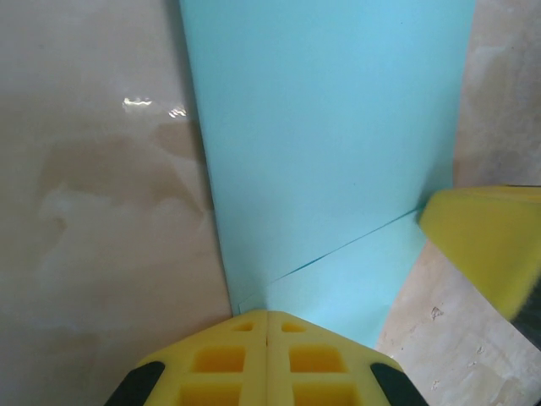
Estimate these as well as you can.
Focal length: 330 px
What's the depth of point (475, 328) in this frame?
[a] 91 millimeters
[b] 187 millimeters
[b] 187 millimeters
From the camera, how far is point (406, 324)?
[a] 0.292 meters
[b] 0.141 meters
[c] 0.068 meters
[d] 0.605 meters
[b] 0.141 meters
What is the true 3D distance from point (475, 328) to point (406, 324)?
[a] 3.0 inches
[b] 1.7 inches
[a] 3.0 inches
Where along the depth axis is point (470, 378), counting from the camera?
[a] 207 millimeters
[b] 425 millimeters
[a] 207 millimeters
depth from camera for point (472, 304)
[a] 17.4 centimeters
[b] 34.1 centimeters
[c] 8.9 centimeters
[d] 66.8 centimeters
[a] 17.4 centimeters
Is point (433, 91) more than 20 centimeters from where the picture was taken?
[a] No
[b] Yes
[a] No
